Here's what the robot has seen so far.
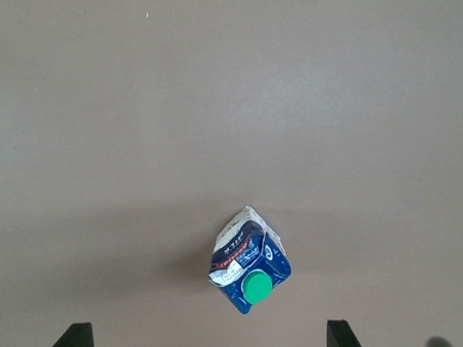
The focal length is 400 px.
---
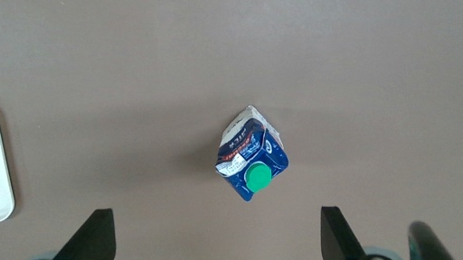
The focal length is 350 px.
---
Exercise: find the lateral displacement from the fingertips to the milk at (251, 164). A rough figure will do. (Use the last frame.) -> Right by 3 centimeters
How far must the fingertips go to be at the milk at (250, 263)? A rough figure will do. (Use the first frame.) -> 27 centimeters
